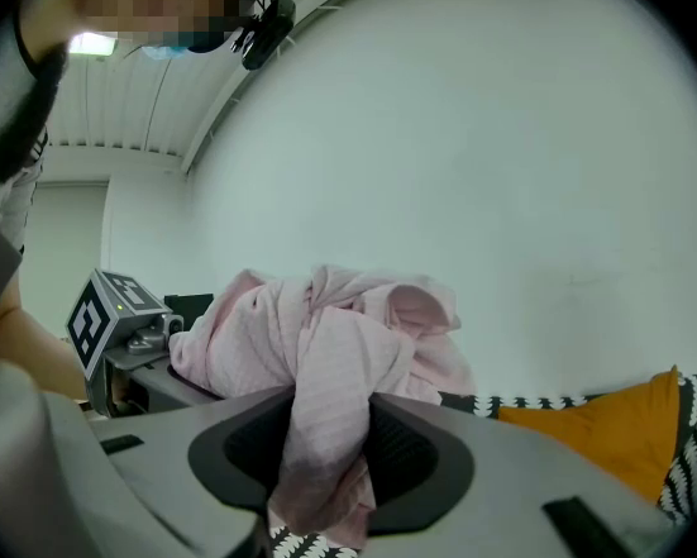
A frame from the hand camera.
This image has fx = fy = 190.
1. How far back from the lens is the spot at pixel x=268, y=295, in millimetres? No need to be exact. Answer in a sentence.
From where the picture was taken, the spot at pixel x=268, y=295 is about 110 millimeters away.
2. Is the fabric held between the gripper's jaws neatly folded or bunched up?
Bunched up
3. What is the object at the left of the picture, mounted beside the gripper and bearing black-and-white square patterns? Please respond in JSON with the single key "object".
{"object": "cube with fiducial markers"}
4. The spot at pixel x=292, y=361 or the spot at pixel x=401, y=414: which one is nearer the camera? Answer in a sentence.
Depth-wise, of the spot at pixel x=292, y=361 and the spot at pixel x=401, y=414, the nearer is the spot at pixel x=401, y=414.
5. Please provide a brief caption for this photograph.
Robotic gripper holding a fabric item
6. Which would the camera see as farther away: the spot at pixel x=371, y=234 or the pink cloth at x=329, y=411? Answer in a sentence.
Of the two, the spot at pixel x=371, y=234 and the pink cloth at x=329, y=411, the farther is the spot at pixel x=371, y=234.
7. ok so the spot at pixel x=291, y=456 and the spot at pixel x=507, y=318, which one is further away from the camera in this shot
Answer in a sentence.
Out of the spot at pixel x=291, y=456 and the spot at pixel x=507, y=318, the one further from the camera is the spot at pixel x=507, y=318.
